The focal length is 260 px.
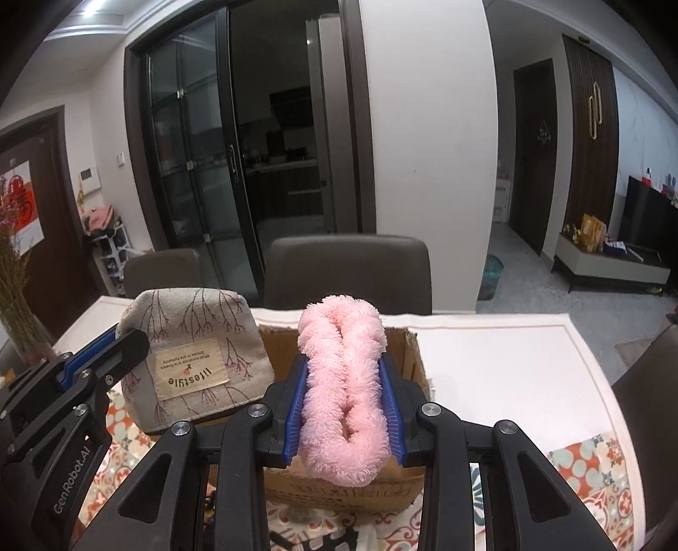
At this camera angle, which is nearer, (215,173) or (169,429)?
(169,429)

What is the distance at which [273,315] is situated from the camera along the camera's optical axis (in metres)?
0.517

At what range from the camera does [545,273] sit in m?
1.866

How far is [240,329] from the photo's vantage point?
144 mm

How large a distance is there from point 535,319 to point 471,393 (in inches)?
9.81

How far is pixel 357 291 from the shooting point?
554mm

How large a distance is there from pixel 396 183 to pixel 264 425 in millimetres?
1197

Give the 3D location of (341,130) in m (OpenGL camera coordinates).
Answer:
(-0.009, 0.826, -1.154)

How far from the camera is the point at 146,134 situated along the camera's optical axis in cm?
113.1

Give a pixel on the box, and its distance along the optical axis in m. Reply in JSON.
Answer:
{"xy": [411, 352], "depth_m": 0.226}

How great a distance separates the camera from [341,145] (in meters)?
1.203

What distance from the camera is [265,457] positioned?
0.215ft

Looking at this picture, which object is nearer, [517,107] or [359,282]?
[359,282]

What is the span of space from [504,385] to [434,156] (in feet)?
3.350

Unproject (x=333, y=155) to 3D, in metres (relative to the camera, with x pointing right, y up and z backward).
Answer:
(-0.051, 0.736, -1.272)

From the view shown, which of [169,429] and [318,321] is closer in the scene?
[169,429]

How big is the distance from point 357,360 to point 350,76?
1.238m

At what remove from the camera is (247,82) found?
240.4 centimetres
